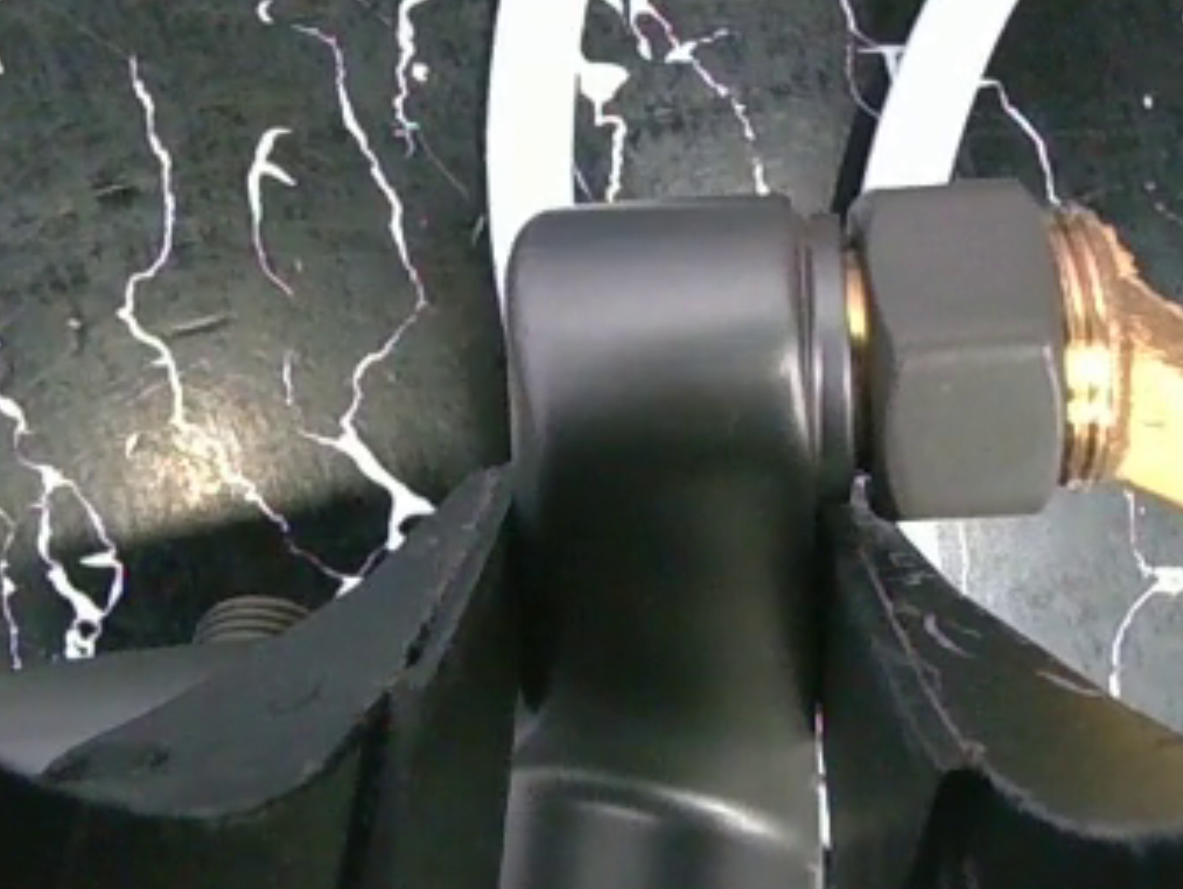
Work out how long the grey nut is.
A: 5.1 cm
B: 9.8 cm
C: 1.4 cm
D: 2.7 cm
D

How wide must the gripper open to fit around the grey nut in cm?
1.5 cm.

